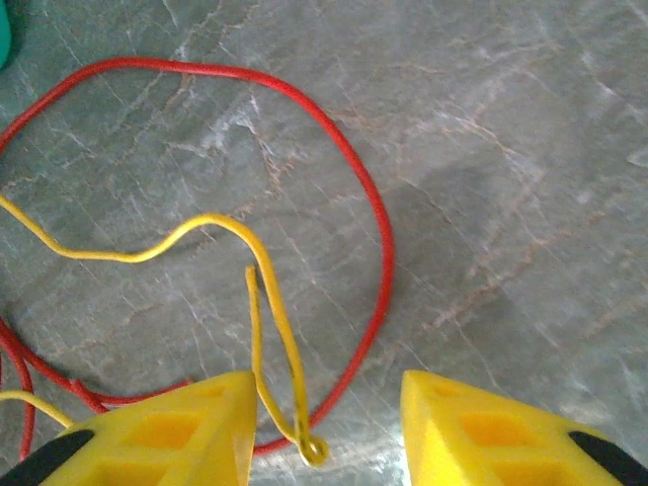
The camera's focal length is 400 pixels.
The spot at pixel 148,369 is at a depth of 14.8 centimetres.
The 3D distance between the spot at pixel 449,192 and the spot at pixel 148,369 comes to 12.5 centimetres.
Of the spot at pixel 135,325 and the spot at pixel 449,192, the camera is farther from the spot at pixel 135,325.
In this image, the depth of the spot at pixel 583,215 is roughly 10.7 centimetres.
From the viewpoint of this photo, the spot at pixel 579,68 is 10.4 centimetres away.
Out of the spot at pixel 212,452 and the spot at pixel 439,176, closest to the camera is the spot at pixel 212,452.
The 3D distance between the spot at pixel 135,325 and the spot at pixel 439,176 comes to 12.1 centimetres.
